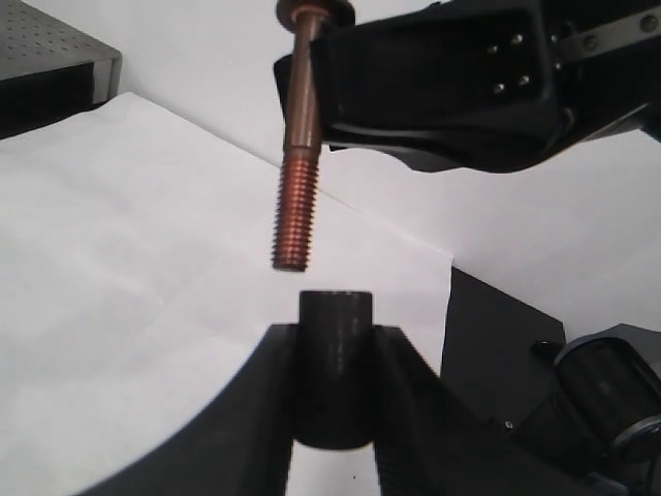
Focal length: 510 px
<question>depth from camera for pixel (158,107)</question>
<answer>approximately 0.788 m</answer>
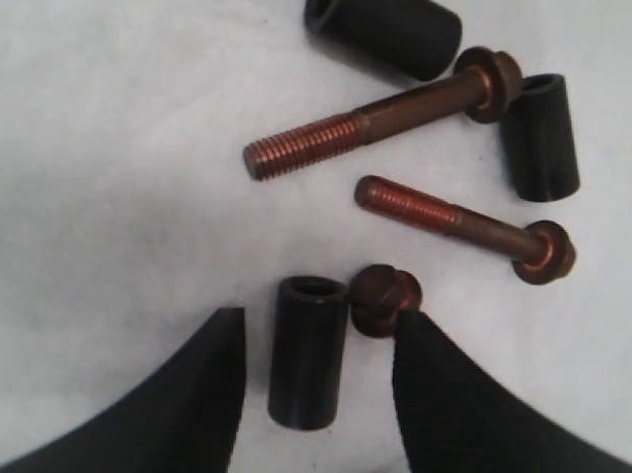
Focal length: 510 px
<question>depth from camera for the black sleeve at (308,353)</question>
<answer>approximately 0.115 m</answer>
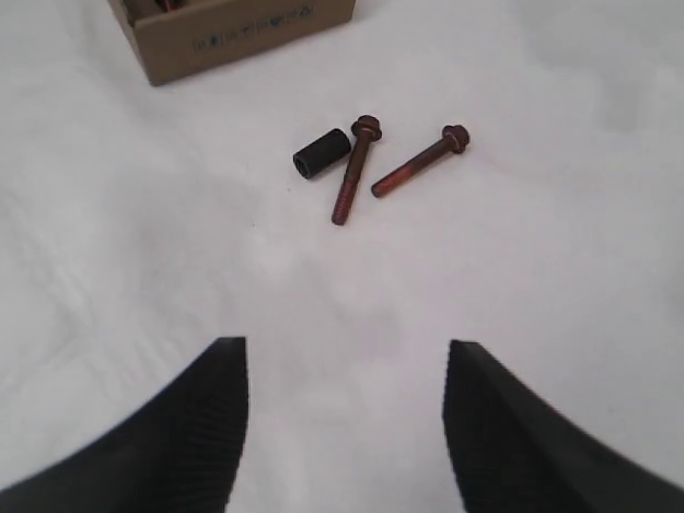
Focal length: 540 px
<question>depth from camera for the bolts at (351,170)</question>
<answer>approximately 0.313 m</answer>
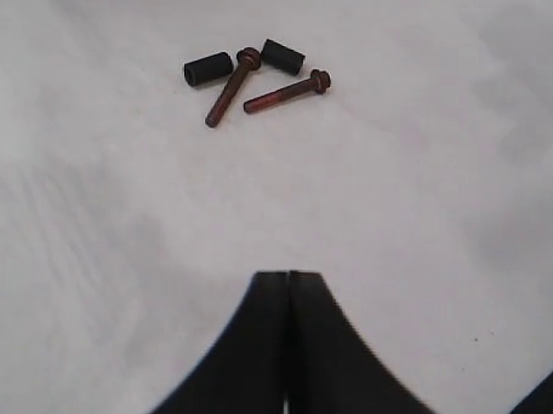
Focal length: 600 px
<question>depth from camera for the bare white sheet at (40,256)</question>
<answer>approximately 0.356 m</answer>
